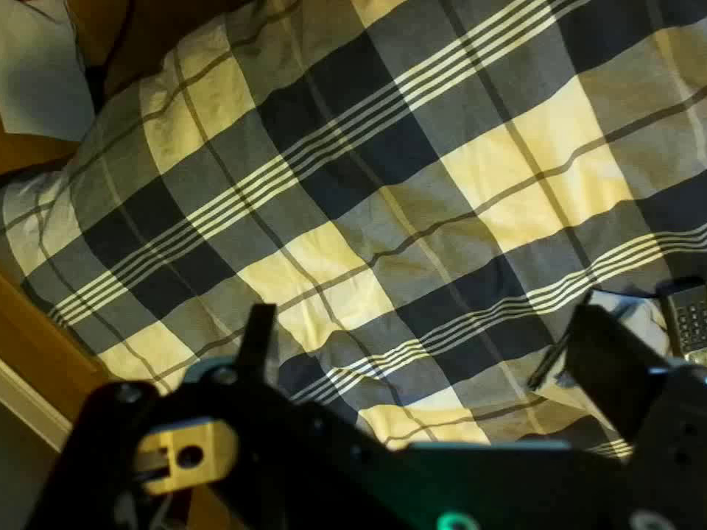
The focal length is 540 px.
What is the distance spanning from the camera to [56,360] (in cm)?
194.3

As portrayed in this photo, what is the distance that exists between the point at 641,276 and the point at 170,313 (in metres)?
0.618

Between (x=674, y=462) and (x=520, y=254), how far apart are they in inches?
23.81

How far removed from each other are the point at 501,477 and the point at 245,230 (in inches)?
24.40

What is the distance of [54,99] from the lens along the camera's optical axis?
4.487 ft

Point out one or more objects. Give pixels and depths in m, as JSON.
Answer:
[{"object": "bed", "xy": [343, 169], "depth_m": 0.626}]

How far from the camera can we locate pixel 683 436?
0.093 m

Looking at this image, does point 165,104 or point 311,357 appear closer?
point 165,104

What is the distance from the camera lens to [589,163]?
23.72 inches

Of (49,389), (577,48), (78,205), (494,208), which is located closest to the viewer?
(577,48)

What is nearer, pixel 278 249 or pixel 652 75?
pixel 652 75

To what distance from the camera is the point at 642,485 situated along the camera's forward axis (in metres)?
0.078

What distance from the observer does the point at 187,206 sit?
678 mm

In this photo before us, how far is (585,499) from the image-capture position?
86 mm

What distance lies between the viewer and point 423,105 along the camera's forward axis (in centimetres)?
58.2

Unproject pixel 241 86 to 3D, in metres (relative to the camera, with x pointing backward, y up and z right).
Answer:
(-0.620, 0.207, -0.130)

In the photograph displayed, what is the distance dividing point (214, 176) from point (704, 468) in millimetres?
627

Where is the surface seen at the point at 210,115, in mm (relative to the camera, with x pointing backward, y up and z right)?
(-638, 179, -172)
